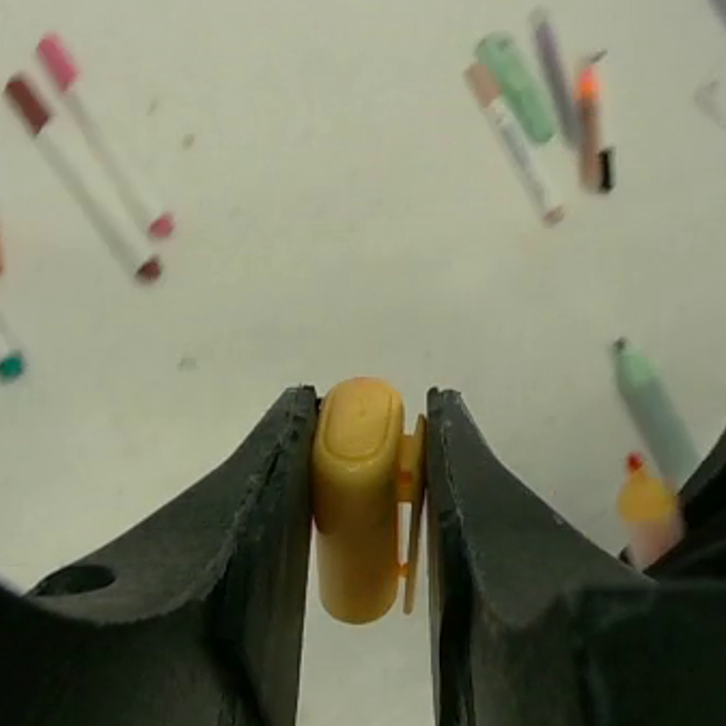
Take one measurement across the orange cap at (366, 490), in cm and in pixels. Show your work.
Real size ≈ 4.3 cm
Endpoints: (361, 624), (371, 378)
Size in pixels = √((371 − 361)² + (624 − 378)²) = 246 px
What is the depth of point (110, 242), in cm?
40.8
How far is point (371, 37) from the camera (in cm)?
55.1
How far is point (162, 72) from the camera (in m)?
0.465
